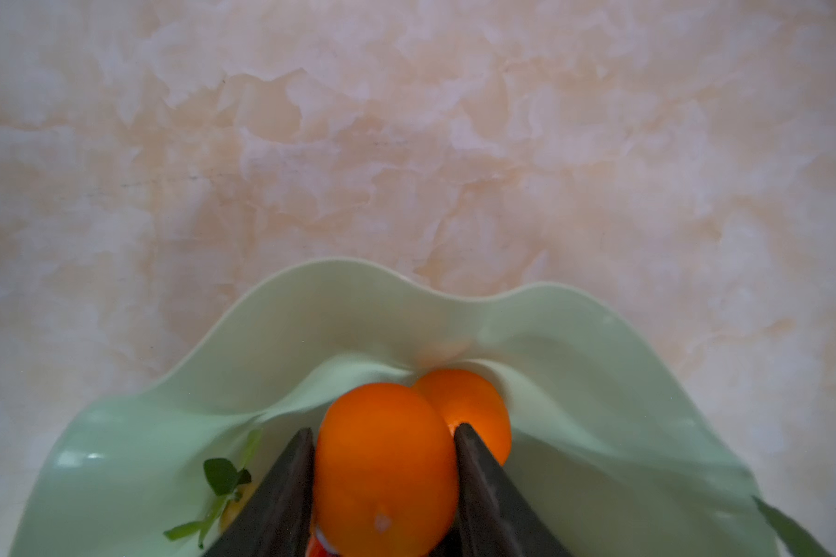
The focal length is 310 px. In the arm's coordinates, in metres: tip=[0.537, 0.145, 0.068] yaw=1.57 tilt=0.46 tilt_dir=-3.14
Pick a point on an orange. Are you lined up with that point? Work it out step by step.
Orange: at (384, 463)
Spot straight below the gripper: (379, 443)
Error right in the image: about 0.001 m
Error up in the image: about 0.007 m (measured parallel to the ground, though from here the point appears below the landing spot)
Image right, in the arm's axes = (cos(yaw), sin(yaw)) = (cos(1.57), sin(1.57)) = (0.001, 1.000)
Image up, in the arm's axes = (-sin(yaw), cos(yaw)) = (-1.000, 0.001)
Move = error right * image right + error up * image up = 0.001 * (0.001, 1.000) + 0.007 * (-1.000, 0.001) = (-0.007, 0.001) m
Goal = tip + move = (0.537, 0.145) + (-0.007, 0.001) = (0.530, 0.146) m
Distance to move = sqrt((-0.007)^2 + 0.001^2) = 0.007 m
Lined up (within 0.02 m)? 0.007 < 0.02, so yes
